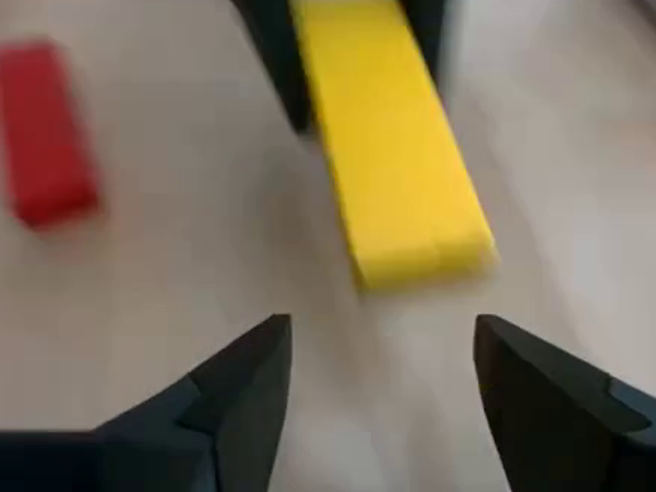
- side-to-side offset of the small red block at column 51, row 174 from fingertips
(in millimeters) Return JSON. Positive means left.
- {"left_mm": 100}
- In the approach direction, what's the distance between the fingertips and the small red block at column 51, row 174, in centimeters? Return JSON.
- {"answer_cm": 5.2}
